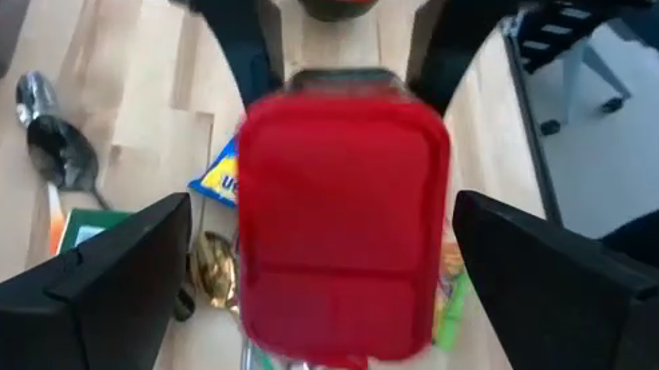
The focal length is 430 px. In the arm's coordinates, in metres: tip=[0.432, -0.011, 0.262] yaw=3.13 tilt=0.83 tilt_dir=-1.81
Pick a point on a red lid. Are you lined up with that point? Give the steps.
Red lid: pixel (342, 222)
Going straight down, the gripper lands at: (325, 209)
Error right in the picture ≈ 0.001 m
Error up in the picture ≈ -0.005 m
Picture right, in the arm's axes = (cos(yaw), sin(yaw)) = (cos(3.13), sin(3.13)) = (-1.000, 0.012)
Picture up, in the arm's axes = (-sin(yaw), cos(yaw)) = (-0.012, -1.000)
Move = error right · picture right + error up · picture up = 0.001 · (-1.000, 0.012) + (-0.005) · (-0.012, -1.000) = (-0.001, 0.005) m
New position = tip + move = (0.432, -0.011) + (-0.001, 0.005) = (0.431, -0.006) m
Distance to move = √((-0.001)² + 0.005²) = 0.005 m
Lined up (within 0.02 m)? 0.005 < 0.02, so yes
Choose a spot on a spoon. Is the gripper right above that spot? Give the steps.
Spoon: pixel (55, 143)
Going straight down, the gripper lands at: (325, 209)
Error right in the picture ≈ -0.142 m
Error up in the picture ≈ 0.114 m
Picture right, in the arm's axes = (cos(yaw), sin(yaw)) = (cos(3.13), sin(3.13)) = (-1.000, 0.012)
Picture up, in the arm's axes = (-sin(yaw), cos(yaw)) = (-0.012, -1.000)
Move = error right · picture right + error up · picture up = -0.142 · (-1.000, 0.012) + 0.114 · (-0.012, -1.000) = (0.141, -0.116) m
New position = tip + move = (0.432, -0.011) + (0.141, -0.116) = (0.573, -0.127) m
Distance to move = √(0.141² + (-0.116)²) = 0.183 m
Lined up (within 0.02 m)? 0.183 ≥ 0.02, so no
